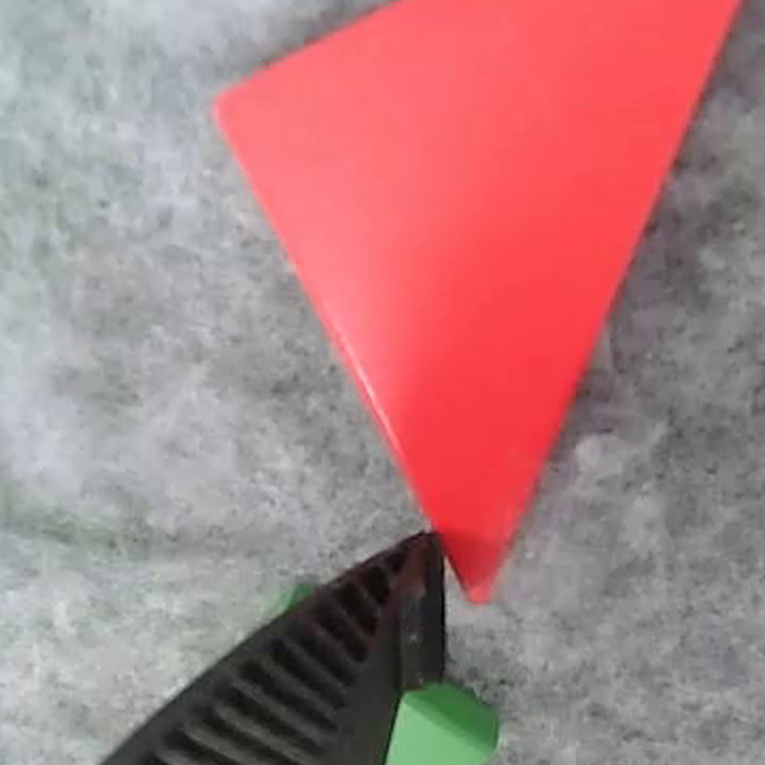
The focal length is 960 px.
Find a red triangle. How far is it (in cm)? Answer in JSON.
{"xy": [455, 160], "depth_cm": 10.6}
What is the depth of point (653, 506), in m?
0.130
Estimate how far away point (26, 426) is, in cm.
12.8
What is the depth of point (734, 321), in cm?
12.1
